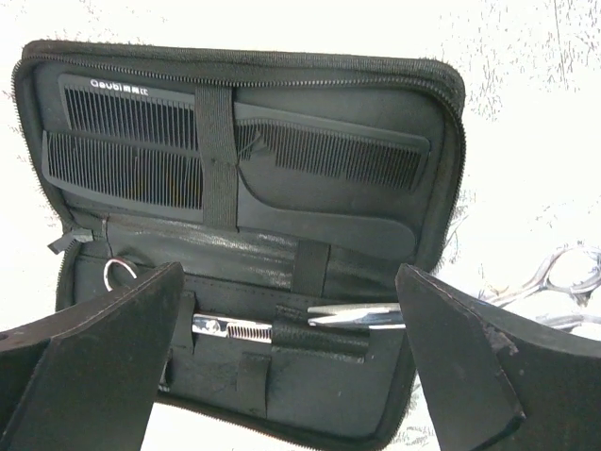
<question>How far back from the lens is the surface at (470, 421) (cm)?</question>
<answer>Maybe 9.1 cm.</answer>
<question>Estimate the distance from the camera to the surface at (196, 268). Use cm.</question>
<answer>It's roughly 21.3 cm from the lens.</answer>
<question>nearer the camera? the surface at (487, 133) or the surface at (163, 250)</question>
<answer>The surface at (487, 133).</answer>
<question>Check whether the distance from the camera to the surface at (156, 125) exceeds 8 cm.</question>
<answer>Yes</answer>
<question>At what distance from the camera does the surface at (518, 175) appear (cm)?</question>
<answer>Maybe 17.4 cm.</answer>
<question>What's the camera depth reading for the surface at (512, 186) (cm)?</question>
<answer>17.6 cm.</answer>
